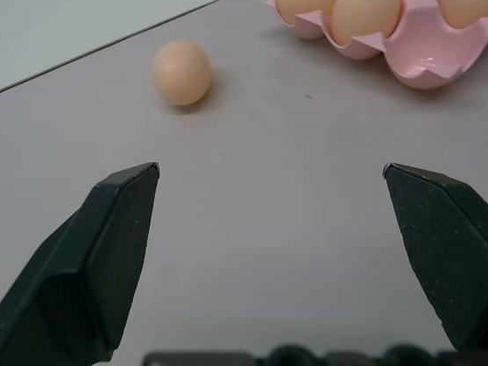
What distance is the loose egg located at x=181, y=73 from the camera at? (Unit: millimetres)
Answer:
roughly 206 mm
